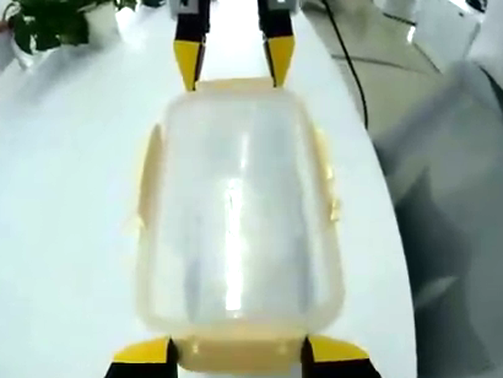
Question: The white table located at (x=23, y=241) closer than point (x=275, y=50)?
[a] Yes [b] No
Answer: [b]

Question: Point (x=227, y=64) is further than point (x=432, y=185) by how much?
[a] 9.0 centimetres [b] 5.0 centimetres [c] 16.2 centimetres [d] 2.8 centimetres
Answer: [c]

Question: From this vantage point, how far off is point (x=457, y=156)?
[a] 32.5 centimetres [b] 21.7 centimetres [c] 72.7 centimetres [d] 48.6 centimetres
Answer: [b]

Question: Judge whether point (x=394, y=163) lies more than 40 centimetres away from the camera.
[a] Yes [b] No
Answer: [b]

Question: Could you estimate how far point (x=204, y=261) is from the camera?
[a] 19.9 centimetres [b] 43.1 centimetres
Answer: [a]

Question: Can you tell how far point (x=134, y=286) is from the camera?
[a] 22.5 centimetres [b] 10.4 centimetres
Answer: [a]

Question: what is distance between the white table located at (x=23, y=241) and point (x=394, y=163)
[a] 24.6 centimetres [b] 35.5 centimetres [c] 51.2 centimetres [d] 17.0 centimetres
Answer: [c]

